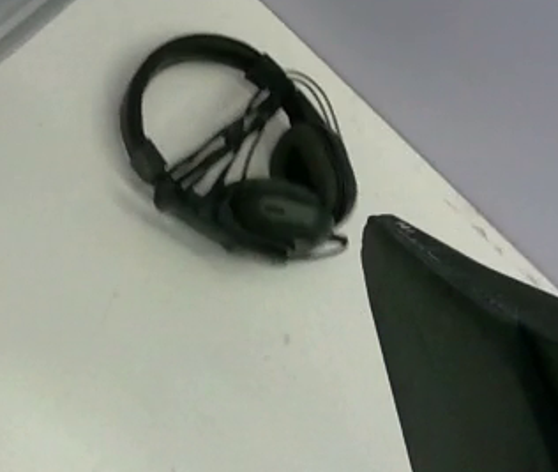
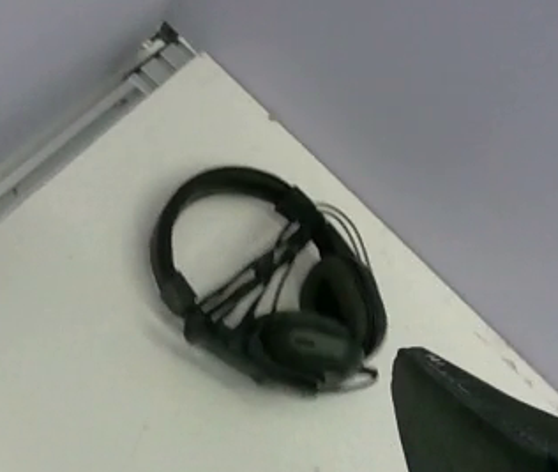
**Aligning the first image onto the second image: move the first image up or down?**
down

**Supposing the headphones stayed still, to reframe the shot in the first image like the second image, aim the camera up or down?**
up

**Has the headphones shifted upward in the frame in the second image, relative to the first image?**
no

